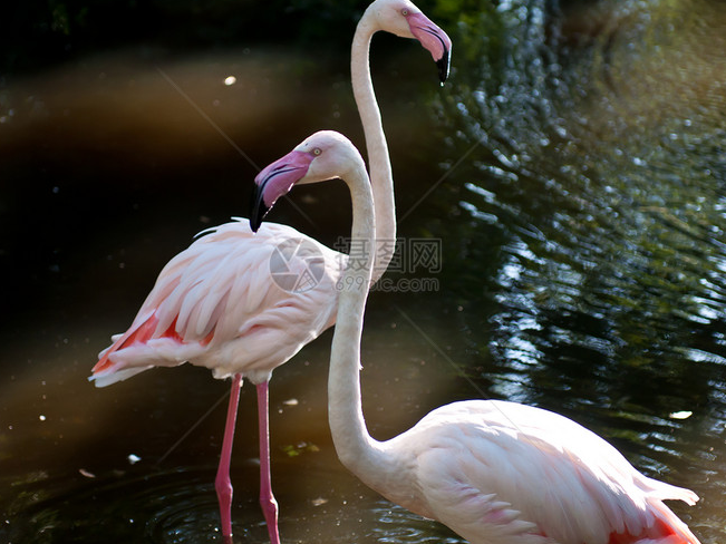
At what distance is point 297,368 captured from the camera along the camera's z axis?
10.1m

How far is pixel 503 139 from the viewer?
15.1 metres

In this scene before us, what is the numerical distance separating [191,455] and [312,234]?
401 centimetres

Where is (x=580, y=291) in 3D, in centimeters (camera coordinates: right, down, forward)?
(132, 12, 1118)

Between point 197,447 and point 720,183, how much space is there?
585cm

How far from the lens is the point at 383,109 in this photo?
16.6 metres

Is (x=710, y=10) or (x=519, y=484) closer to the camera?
(x=519, y=484)

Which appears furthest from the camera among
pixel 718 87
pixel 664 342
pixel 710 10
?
pixel 710 10

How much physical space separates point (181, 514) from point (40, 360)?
7.40 feet

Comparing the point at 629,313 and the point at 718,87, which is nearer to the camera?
the point at 629,313

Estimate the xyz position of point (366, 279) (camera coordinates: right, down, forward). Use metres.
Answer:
(0.01, 0.02, 6.11)

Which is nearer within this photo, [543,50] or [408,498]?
[408,498]

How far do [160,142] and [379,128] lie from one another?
757cm

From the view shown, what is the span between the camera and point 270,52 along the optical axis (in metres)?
19.3

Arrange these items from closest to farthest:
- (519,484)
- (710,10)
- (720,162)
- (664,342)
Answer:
(519,484) → (664,342) → (720,162) → (710,10)

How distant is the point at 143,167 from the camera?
47.2ft

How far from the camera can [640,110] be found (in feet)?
51.6

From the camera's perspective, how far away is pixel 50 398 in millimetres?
9324

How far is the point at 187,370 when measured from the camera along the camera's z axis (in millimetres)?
10178

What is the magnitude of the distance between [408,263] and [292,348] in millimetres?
4600

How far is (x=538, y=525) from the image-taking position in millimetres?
6302

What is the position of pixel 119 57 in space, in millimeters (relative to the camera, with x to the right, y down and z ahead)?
(-2493, -2201, 18889)

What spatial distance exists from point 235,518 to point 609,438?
5.98ft
